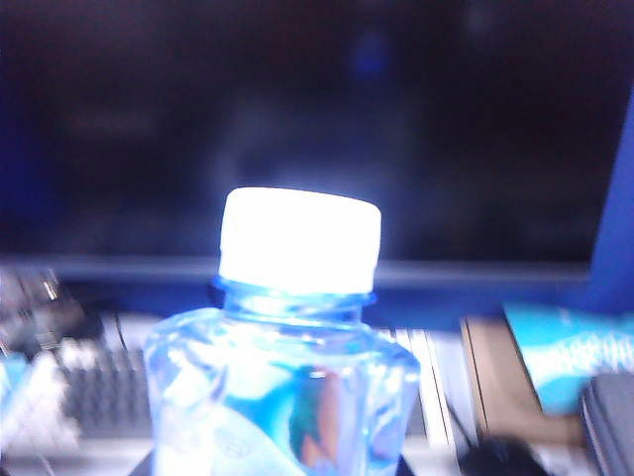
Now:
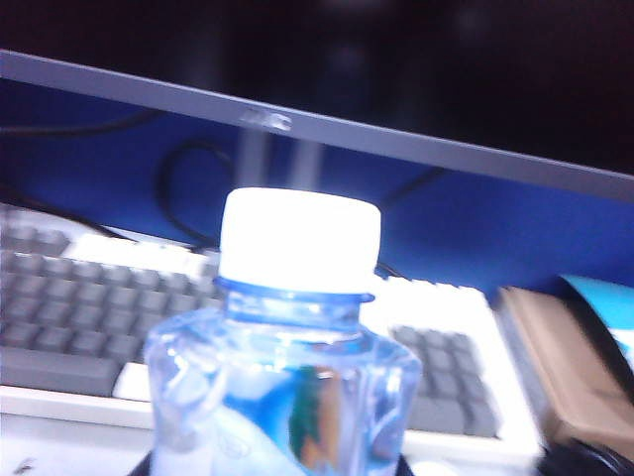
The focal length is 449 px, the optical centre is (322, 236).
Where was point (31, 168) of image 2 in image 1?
[127, 293]
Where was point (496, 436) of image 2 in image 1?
[427, 443]
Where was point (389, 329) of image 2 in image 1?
hidden
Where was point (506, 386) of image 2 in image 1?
[437, 408]
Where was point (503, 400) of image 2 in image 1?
[434, 418]
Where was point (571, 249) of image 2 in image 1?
[504, 290]
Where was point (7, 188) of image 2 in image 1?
[114, 308]
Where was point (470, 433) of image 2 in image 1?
[408, 443]
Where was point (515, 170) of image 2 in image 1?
[403, 279]
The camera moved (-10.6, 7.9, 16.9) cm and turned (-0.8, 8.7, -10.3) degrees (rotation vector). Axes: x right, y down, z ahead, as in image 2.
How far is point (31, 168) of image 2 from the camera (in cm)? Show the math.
Same point in image 1: (127, 293)
Lens distortion: small
Corrected for the turn = (127, 293) rotated by (0.8, -8.7, 10.3) degrees = (33, 246)
Disparity in y = 246 - 168 = 78 px
Pixels from centre = 246 - 236 = 10 px
Depth = (focal length × move down - pixels from centre × move ahead) / disparity = (449 × 7.9 - 10 × 16.9) / 78 = (3547.1 - 169) / 78 = 3378.1 / 78 = 43.3 cm
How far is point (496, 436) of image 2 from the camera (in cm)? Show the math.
Same point in image 1: (427, 443)
Lens distortion: small
Corrected for the turn = (427, 443) rotated by (0.8, -8.7, 10.3) degrees = (320, 441)
Disparity in x = 320 - 496 = -176 px
Pixels from centre = 320 - 322 = -2 px
Depth = (focal length × move right - pixels from centre × move ahead) / disparity = (449 × (-10.6) - (-2) × 16.9) / (-176) = (-4759.4 - (-33.8)) / (-176) = -4725.6 / (-176) = 26.9 cm
